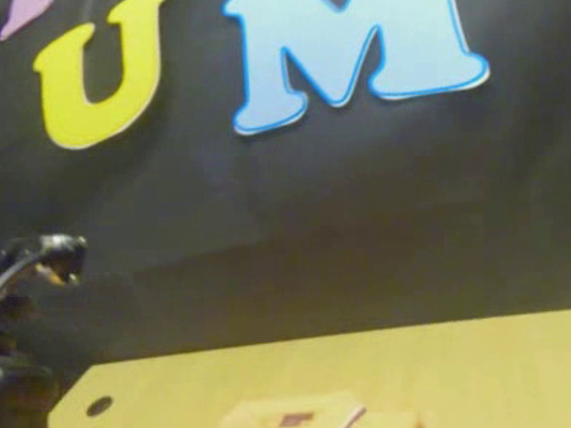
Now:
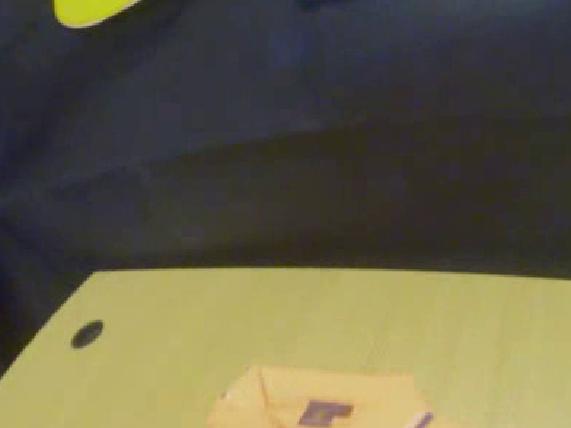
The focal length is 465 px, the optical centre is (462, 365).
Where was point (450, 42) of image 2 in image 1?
[344, 168]
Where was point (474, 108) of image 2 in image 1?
[365, 212]
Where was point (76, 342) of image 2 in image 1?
[90, 412]
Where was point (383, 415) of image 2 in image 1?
[334, 414]
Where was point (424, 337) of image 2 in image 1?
[356, 371]
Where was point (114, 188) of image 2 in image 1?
[107, 291]
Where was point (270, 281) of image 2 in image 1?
[240, 355]
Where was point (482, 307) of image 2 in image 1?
[395, 349]
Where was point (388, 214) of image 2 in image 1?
[320, 294]
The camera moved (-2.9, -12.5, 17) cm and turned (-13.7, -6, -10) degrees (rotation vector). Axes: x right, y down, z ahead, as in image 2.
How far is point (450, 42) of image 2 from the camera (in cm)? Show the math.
Same point in image 1: (344, 168)
Lens distortion: too large to triangulate
Estimated depth ≈ 31.5 cm
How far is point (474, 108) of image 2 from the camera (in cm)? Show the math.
Same point in image 1: (365, 212)
Lens distortion: too large to triangulate
Estimated depth ≈ 36.3 cm
